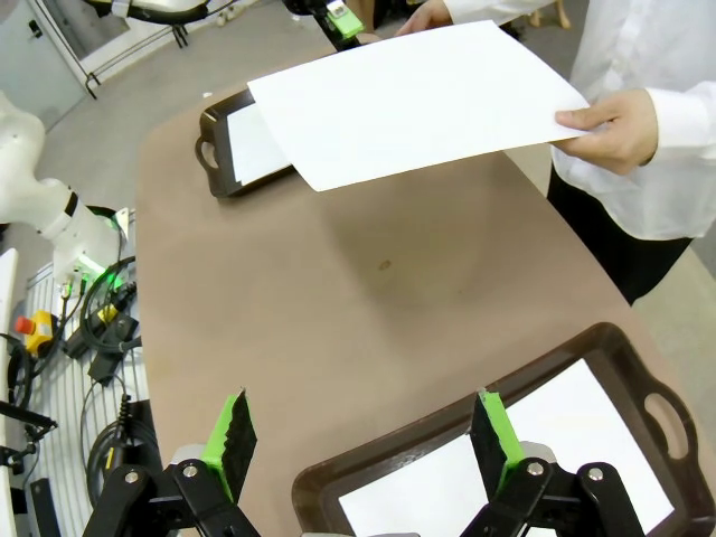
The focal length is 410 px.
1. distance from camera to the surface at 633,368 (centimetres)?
31.3 centimetres
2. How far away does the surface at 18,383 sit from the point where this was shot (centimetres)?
56.6 centimetres
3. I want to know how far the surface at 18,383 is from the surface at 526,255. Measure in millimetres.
850 millimetres
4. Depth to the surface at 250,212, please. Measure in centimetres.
53.4 centimetres
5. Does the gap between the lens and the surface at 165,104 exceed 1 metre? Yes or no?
yes
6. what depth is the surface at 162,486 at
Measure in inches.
3.5 inches
